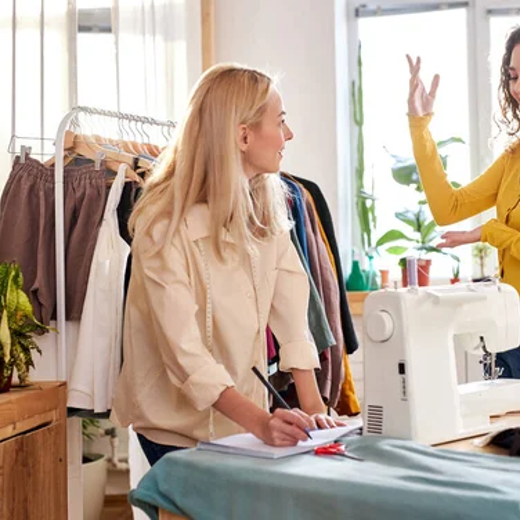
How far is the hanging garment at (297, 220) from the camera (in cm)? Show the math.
Edges: (288, 177), (306, 260)
Actual span parallel to the image plane ≈ 25.6 cm
Apparent span = √((306 - 288)² + (260 - 177)²) = 85 px
Focal length ≈ 1010 px
Depth = focal length × actual span / apparent span = 1010 × 25.6 / 85 = 304.2 cm
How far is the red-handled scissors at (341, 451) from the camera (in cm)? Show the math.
Edges: (313, 453), (363, 459)
Actual span parallel to the image plane ≈ 8.1 cm
Apparent span = √((363 - 313)² + (459 - 453)²) = 50 px
Depth = focal length × actual span / apparent span = 1010 × 8.1 / 50 = 163.6 cm
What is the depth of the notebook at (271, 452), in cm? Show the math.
Edges: (198, 448), (361, 427)
Actual span parallel to the image plane ≈ 27.5 cm
Apparent span = √((361 - 198)² + (448 - 427)²) = 164 px
Depth = focal length × actual span / apparent span = 1010 × 27.5 / 164 = 169.4 cm
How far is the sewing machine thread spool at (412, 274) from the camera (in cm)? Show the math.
Edges: (412, 256), (412, 288)
Actual span parallel to the image plane ≈ 5.7 cm
Apparent span = 288 - 256 = 32 px
Depth = focal length × actual span / apparent span = 1010 × 5.7 / 32 = 179.9 cm
